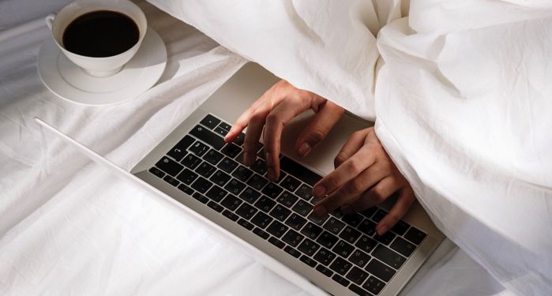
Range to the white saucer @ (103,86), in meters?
around 1.41 meters
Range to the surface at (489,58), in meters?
around 1.21 meters
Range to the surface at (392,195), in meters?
around 1.31 meters
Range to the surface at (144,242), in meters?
around 1.30 meters
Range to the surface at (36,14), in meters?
around 1.49 meters
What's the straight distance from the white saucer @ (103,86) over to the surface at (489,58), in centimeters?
around 46 centimeters
